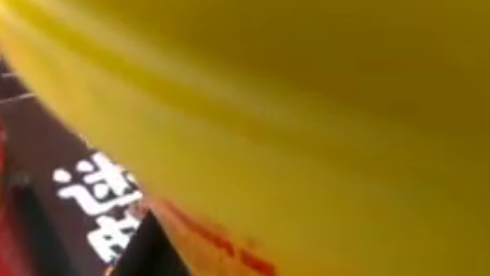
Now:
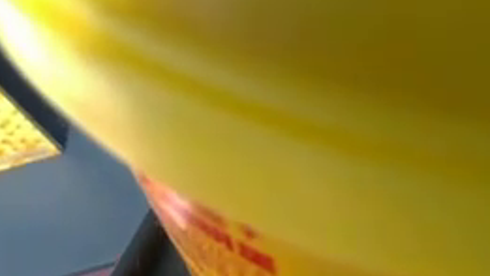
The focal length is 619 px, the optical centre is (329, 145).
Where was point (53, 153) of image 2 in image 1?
out of view
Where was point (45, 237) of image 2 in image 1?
out of view
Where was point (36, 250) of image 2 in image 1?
out of view
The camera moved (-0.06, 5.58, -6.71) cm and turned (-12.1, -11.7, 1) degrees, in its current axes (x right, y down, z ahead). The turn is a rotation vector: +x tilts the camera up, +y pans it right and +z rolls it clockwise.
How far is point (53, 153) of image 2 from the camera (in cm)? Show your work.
Match in image 1: out of view, so can't triangulate
Estimated depth ≈ 39.3 cm
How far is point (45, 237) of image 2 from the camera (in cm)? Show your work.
Match in image 1: out of view, so can't triangulate
Estimated depth ≈ 36.4 cm
